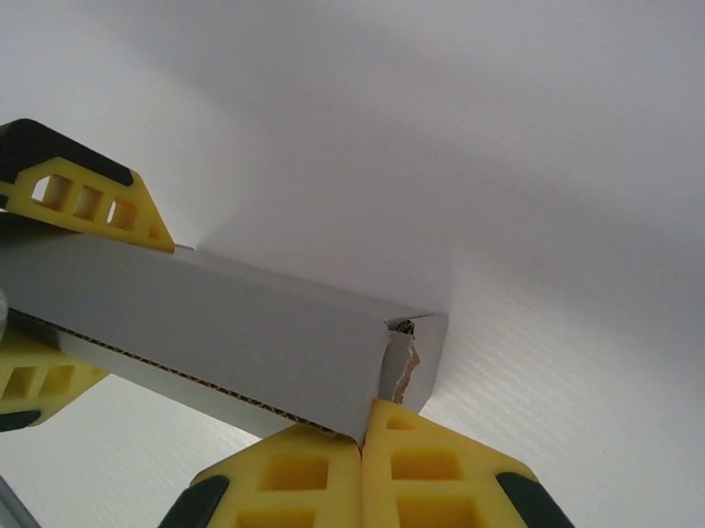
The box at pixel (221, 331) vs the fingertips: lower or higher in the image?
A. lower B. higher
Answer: B
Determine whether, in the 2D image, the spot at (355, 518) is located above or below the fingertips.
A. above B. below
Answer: B
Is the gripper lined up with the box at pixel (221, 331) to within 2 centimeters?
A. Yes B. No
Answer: B
